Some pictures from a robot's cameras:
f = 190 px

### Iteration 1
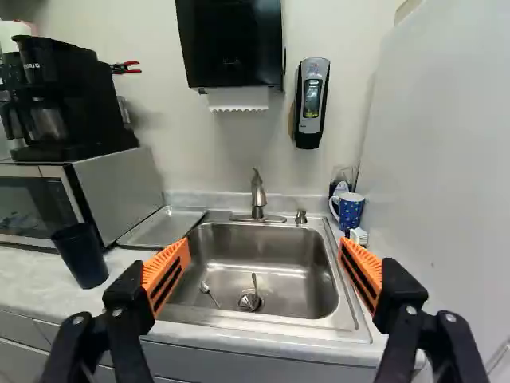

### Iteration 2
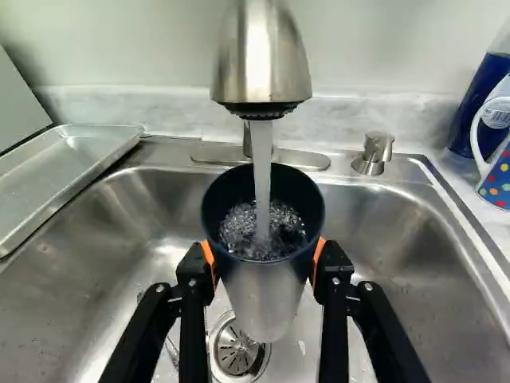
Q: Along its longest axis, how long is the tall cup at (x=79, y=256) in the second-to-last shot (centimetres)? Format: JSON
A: {"value_cm": 18.2}
